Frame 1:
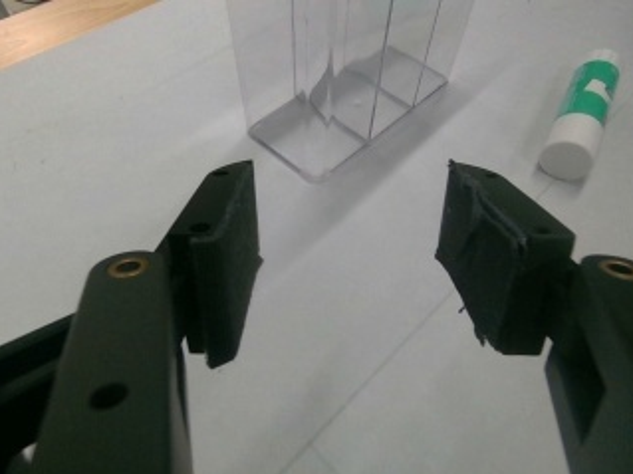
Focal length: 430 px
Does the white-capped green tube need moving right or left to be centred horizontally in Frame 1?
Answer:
Left.
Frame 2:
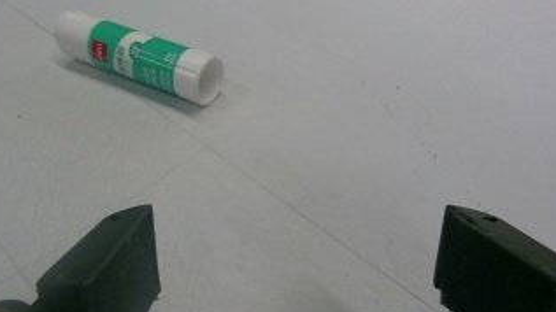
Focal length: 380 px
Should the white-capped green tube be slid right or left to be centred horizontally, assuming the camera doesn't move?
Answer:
Right.
